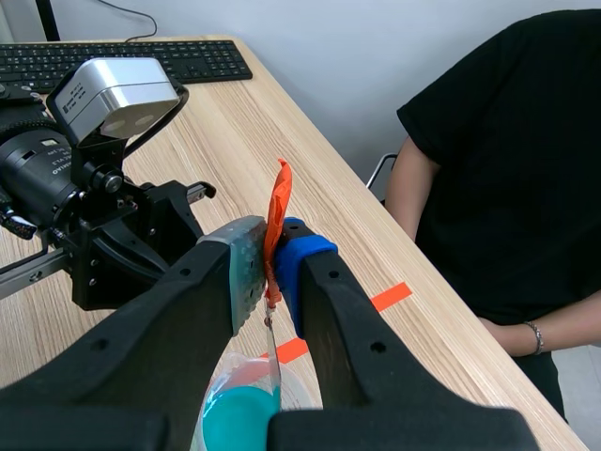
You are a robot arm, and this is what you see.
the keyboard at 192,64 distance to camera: 69 cm
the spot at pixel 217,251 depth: 10 cm
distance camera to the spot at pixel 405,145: 73 cm
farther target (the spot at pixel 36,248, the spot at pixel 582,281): the spot at pixel 582,281
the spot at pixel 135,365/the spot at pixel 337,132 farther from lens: the spot at pixel 337,132
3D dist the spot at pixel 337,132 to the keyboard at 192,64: 40 cm
